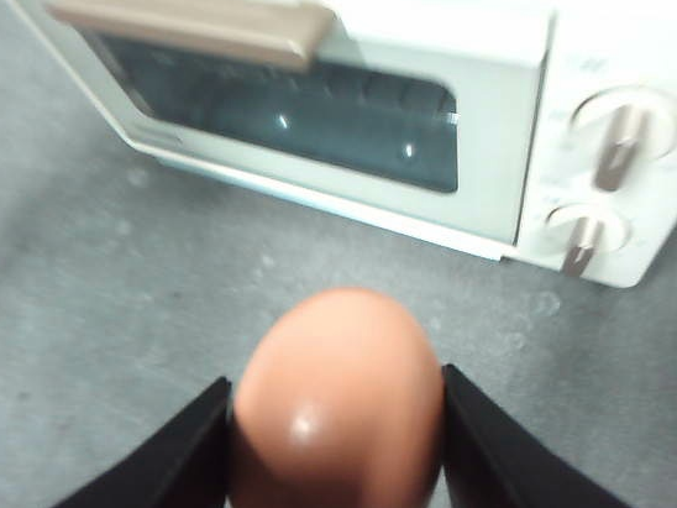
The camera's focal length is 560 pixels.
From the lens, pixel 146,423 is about 14 in away.
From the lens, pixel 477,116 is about 9 in away.
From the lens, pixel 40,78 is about 21 in away.
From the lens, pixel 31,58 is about 22 in away.
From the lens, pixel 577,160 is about 9 in away.
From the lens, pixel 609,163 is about 8 in away.
